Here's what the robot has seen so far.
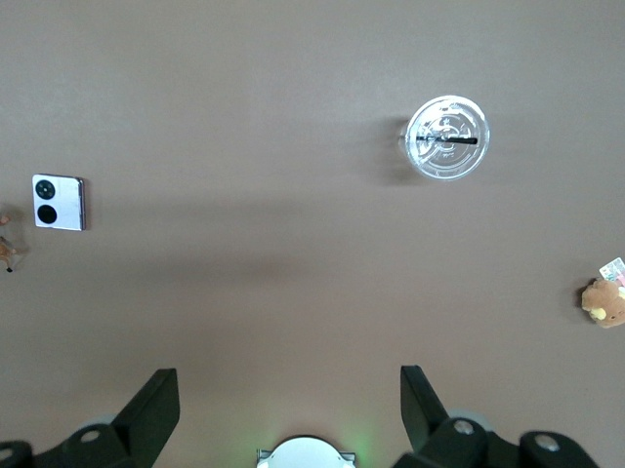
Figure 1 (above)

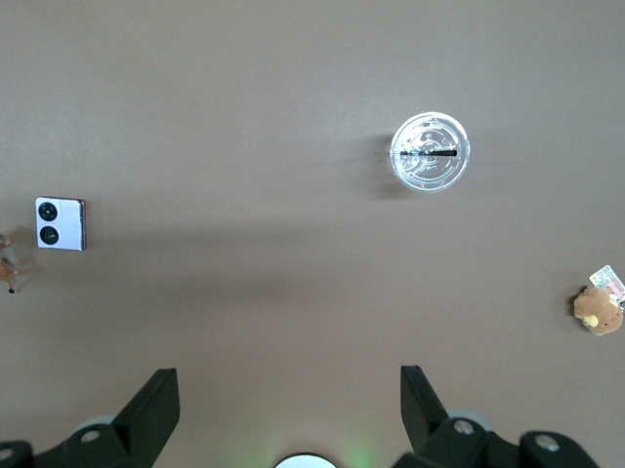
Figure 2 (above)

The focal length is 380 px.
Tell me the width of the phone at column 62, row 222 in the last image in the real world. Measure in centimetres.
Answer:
8.1
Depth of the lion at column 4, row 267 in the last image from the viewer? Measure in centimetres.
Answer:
62.9
